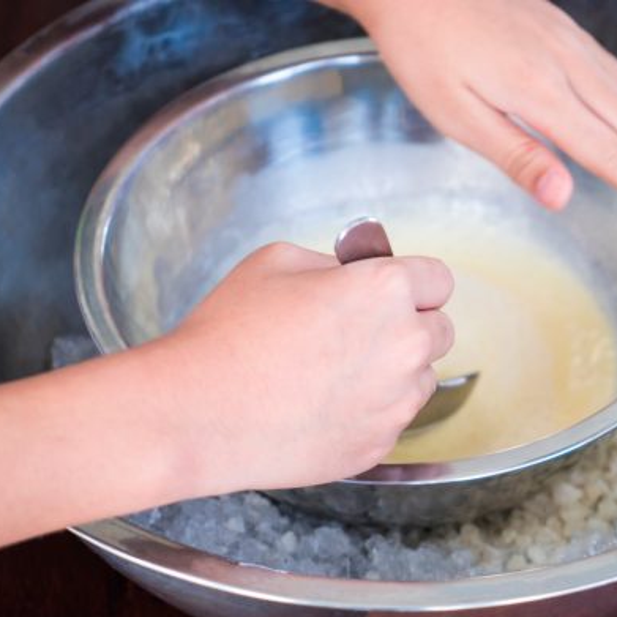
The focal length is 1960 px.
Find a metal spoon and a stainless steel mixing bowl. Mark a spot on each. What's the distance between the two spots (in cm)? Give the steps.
Metal spoon: at (379, 246), depth ≈ 68.8 cm
Stainless steel mixing bowl: at (388, 171), depth ≈ 84.4 cm
Gap across the image ≈ 4.1 cm
Depth gap = 84.4 − 68.8 = 15.6 cm
Total distance = √(gap across the image² + depth gap²) = √(4.1² + 15.6²) = 16.1 cm
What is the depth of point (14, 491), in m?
0.61
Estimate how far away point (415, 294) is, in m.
0.65
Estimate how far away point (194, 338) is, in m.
0.63
